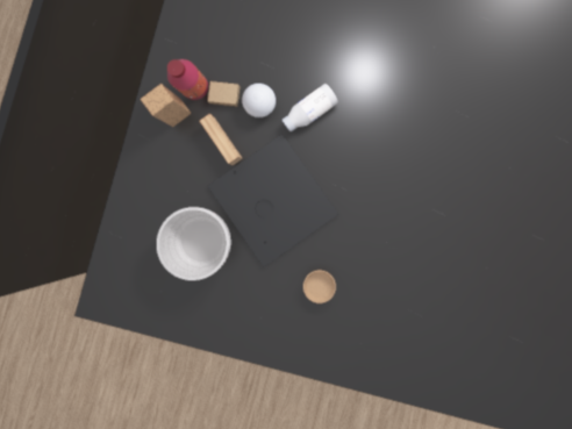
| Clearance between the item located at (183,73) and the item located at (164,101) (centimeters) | 1.2 |
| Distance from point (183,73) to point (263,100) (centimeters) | 15.5 |
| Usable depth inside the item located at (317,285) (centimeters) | 1.7 |
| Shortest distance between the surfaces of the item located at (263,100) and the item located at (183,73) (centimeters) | 8.4 |
